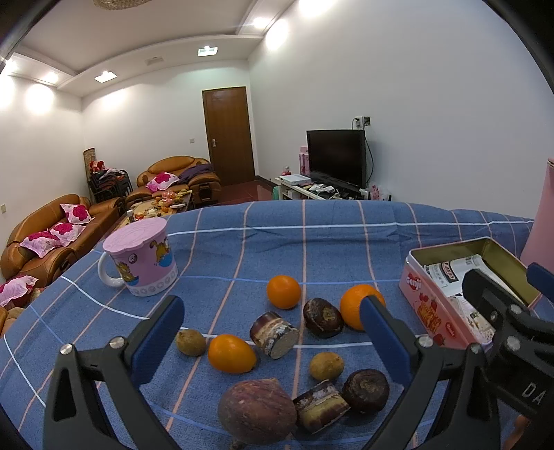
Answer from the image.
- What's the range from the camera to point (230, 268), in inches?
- 11.5 inches
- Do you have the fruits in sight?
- yes
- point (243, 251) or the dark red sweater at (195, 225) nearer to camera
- There isn't a dark red sweater in this view.
